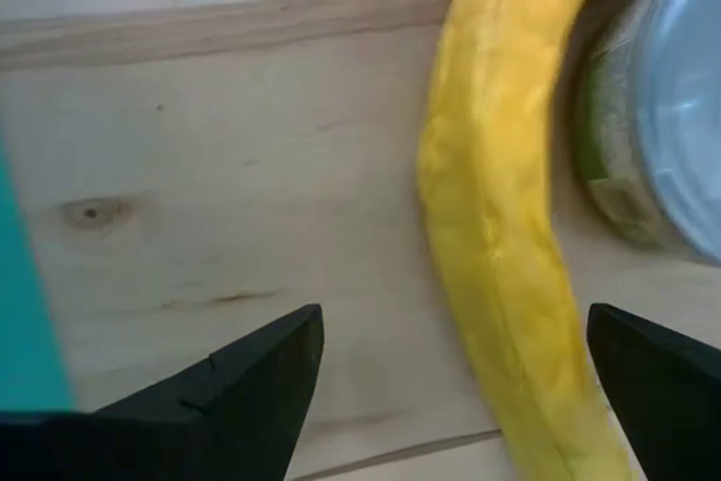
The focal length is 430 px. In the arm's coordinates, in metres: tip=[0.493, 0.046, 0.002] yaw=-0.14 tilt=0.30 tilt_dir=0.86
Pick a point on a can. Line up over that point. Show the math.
Can: at (716, 127)
Where the gripper would land: (459, 319)
Gap right in the image ≈ 0.058 m
Gap up in the image ≈ 0.047 m
Image right, in the arm's axes = (cos(yaw), sin(yaw)) = (cos(-0.14), sin(-0.14)) = (0.990, -0.140)
Image up, in the arm's axes = (-sin(yaw), cos(yaw)) = (0.140, 0.990)
Move = gap right × image right + gap up × image up = 0.058 × (0.990, -0.140) + 0.047 × (0.140, 0.990) = (0.064, 0.038) m
Goal = tip + move = (0.493, 0.046) + (0.064, 0.038) = (0.557, 0.084) m
Length of the move = √(0.064² + 0.038²) = 0.074 m
Lined up before the move (within 0.02 m)? 0.074 ≥ 0.02, so no
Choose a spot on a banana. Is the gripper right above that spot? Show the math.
Banana: at (502, 254)
Where the gripper would land: (459, 319)
Gap right in the image ≈ 0.005 m
Gap up in the image ≈ 0.019 m
Image right, in the arm's axes = (cos(yaw), sin(yaw)) = (cos(-0.14), sin(-0.14)) = (0.990, -0.140)
Image up, in the arm's axes = (-sin(yaw), cos(yaw)) = (0.140, 0.990)
Move = gap right × image right + gap up × image up = 0.005 × (0.990, -0.140) + 0.019 × (0.140, 0.990) = (0.008, 0.018) m
Goal = tip + move = (0.493, 0.046) + (0.008, 0.018) = (0.501, 0.064) m
Length of the move = √(0.008² + 0.018²) = 0.01970 m
Lined up (within 0.02 m)? 0.01970 < 0.02, so yes
